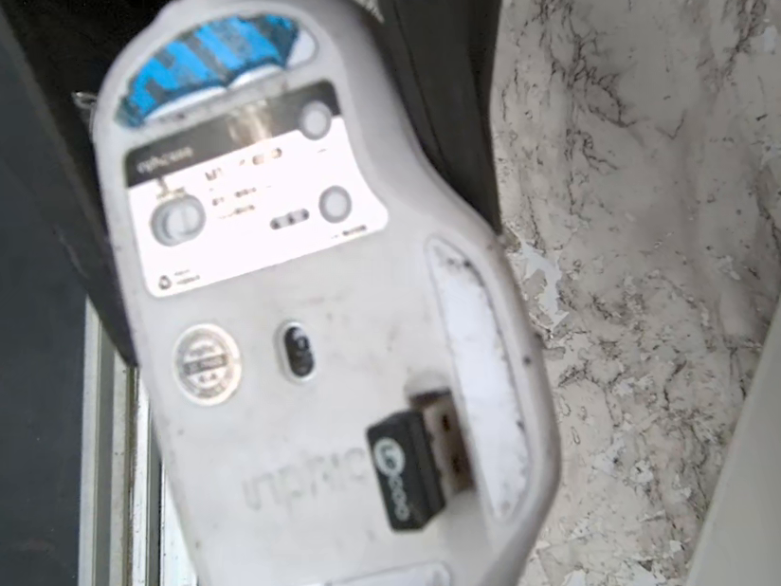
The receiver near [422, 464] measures 1.4 cm across.
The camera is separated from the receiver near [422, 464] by 8.5 cm.
